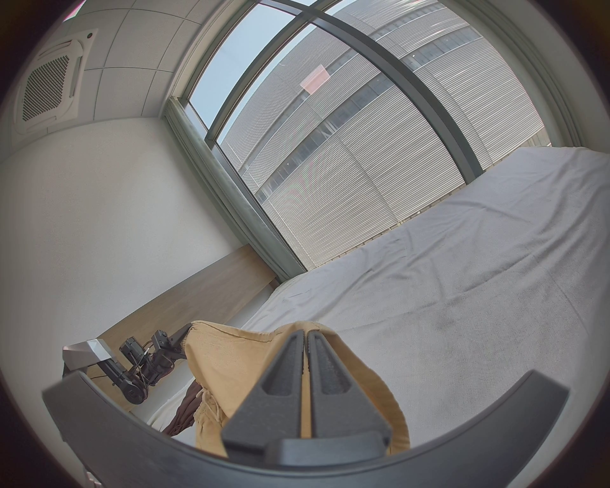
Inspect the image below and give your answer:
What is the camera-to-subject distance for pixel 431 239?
0.49m

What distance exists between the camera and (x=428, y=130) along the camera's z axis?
708 mm

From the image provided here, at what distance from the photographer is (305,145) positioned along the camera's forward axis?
3.520 feet

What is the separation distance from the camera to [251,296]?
1192mm

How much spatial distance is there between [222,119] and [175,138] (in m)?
0.72

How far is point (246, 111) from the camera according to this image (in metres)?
1.16

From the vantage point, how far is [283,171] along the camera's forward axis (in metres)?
1.23

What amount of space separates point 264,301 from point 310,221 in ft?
2.57

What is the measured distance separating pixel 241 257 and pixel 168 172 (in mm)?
1114

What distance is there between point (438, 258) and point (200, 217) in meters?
1.60

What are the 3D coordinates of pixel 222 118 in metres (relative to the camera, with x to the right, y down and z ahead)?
(-0.783, -1.204, 1.230)

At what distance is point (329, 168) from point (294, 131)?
39.4 cm

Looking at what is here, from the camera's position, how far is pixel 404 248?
577 mm

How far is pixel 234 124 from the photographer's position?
49.54 inches

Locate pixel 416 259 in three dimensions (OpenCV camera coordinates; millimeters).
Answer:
(357, 48, 461)

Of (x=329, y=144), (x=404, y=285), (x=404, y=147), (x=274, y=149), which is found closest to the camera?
(x=404, y=285)

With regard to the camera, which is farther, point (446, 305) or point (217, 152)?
point (217, 152)

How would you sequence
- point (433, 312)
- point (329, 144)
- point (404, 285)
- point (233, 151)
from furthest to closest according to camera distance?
point (233, 151) > point (329, 144) > point (404, 285) > point (433, 312)

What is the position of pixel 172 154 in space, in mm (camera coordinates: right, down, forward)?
(-1400, -954, 1306)

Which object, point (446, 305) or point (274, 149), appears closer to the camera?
point (446, 305)

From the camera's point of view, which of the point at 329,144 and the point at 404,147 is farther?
the point at 329,144

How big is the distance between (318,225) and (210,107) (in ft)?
5.75

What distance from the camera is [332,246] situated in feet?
4.13
